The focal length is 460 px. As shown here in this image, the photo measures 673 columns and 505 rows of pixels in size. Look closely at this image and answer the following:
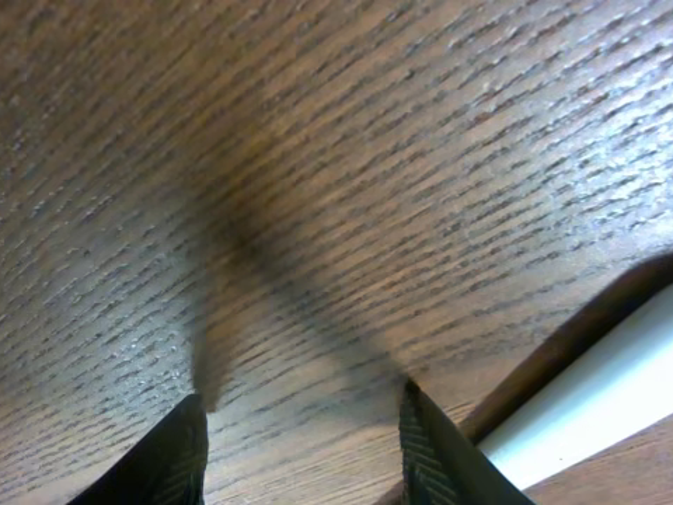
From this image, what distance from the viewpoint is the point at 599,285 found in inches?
3.21

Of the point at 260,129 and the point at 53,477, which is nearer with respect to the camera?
the point at 260,129

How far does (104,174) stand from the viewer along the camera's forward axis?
64 millimetres

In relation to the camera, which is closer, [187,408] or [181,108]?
[181,108]

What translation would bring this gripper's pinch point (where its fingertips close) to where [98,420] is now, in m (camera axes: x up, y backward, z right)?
(-0.003, -0.002, -0.043)

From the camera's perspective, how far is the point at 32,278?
74 mm

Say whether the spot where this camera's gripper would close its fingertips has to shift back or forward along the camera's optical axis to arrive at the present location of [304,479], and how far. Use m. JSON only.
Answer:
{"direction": "forward", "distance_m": 0.018}

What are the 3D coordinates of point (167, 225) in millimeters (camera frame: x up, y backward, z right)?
(4, -70, -27)

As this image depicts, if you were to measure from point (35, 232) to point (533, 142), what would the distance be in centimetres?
7.7

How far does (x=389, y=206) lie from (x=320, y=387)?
0.141 ft

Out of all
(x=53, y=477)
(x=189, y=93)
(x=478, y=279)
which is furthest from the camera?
(x=53, y=477)

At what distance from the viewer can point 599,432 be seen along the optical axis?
0.300 feet

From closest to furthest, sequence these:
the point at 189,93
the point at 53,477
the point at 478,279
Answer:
the point at 189,93 → the point at 478,279 → the point at 53,477

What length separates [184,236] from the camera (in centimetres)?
7.1

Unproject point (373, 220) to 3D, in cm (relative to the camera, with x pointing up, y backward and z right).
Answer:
(0.5, -7.1, 0.6)

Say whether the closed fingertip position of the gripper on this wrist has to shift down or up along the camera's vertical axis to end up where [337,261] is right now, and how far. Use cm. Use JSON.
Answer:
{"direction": "up", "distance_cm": 3.3}

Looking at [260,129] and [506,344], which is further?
[506,344]

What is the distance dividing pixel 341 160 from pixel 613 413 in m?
0.07

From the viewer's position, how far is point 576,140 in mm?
66

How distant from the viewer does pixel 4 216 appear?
0.220 feet

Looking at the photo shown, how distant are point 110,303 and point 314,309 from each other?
0.04 meters

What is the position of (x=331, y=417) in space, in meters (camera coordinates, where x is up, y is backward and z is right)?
(-0.036, -0.099, -0.001)

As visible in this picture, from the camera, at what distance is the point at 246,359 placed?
8.7 centimetres

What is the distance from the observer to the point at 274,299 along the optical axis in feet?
0.26

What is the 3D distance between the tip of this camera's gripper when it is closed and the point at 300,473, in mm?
26

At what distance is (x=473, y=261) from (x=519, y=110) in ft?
0.08
